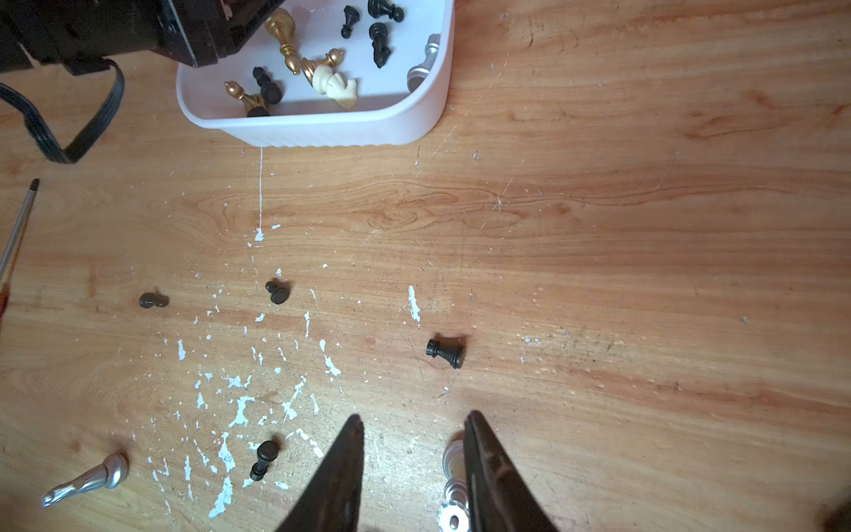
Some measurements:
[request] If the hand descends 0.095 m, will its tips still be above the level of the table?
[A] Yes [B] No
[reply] A
